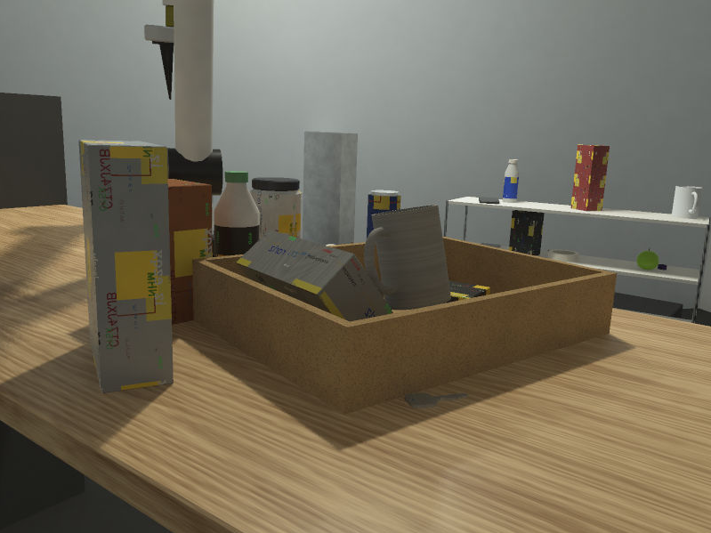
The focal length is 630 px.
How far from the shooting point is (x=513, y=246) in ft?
7.304

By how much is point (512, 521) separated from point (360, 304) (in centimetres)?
27.6

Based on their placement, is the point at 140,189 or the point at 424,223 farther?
the point at 424,223

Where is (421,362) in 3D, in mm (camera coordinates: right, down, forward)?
(59, 86, 559)

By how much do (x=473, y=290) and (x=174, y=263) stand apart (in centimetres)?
37.9

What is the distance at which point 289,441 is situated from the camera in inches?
18.33

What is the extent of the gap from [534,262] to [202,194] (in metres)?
0.430

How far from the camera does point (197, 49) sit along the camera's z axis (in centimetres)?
100.8

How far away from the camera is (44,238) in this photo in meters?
1.232

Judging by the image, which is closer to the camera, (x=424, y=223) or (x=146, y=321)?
(x=146, y=321)

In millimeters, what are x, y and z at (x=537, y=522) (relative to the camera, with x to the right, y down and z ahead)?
(111, 155, 379)

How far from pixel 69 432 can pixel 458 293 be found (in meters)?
0.490

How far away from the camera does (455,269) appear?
0.932 m

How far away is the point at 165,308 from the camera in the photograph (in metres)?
0.545

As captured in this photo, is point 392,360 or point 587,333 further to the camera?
point 587,333

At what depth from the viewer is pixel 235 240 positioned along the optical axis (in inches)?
31.76

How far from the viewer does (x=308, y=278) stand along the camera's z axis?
23.78 inches
